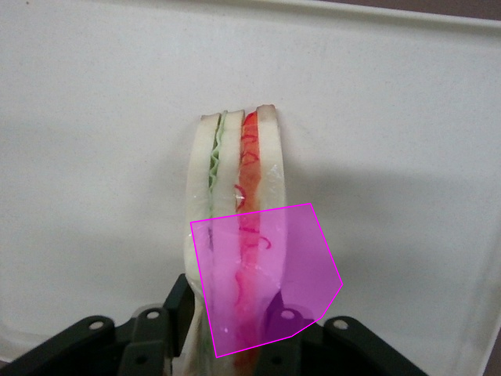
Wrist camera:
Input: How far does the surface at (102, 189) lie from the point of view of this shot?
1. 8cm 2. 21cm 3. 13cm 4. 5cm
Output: 2. 21cm
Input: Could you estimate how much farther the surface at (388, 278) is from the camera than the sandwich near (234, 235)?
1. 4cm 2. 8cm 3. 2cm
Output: 2. 8cm
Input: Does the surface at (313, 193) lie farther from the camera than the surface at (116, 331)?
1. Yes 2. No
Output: 1. Yes
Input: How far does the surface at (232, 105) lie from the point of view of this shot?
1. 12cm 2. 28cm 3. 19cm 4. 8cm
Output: 3. 19cm
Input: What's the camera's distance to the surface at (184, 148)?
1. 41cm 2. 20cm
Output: 2. 20cm
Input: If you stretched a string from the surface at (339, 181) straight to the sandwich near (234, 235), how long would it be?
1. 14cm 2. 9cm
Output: 2. 9cm
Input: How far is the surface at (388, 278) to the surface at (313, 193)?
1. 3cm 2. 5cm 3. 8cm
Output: 3. 8cm
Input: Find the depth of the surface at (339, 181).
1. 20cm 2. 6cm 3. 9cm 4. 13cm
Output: 1. 20cm
